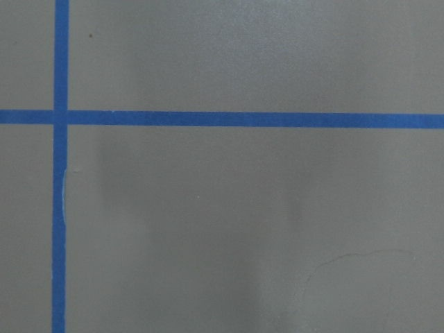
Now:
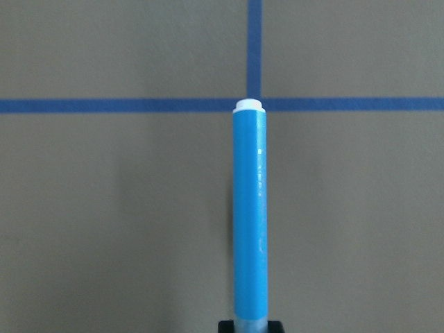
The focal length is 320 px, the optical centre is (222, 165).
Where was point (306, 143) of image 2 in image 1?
out of view
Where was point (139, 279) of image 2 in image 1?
out of view
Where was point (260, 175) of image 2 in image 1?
out of view
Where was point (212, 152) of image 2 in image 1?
out of view
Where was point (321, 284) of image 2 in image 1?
out of view
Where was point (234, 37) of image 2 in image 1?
out of view
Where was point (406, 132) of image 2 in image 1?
out of view
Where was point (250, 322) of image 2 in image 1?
out of view
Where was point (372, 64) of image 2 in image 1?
out of view
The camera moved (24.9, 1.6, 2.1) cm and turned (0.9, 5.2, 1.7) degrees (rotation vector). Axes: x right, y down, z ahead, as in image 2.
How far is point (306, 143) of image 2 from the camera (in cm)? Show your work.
Same point in image 1: out of view, so can't triangulate
Depth ≈ 22.7 cm
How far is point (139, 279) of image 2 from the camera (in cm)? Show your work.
Same point in image 1: out of view, so can't triangulate
Depth ≈ 22.0 cm
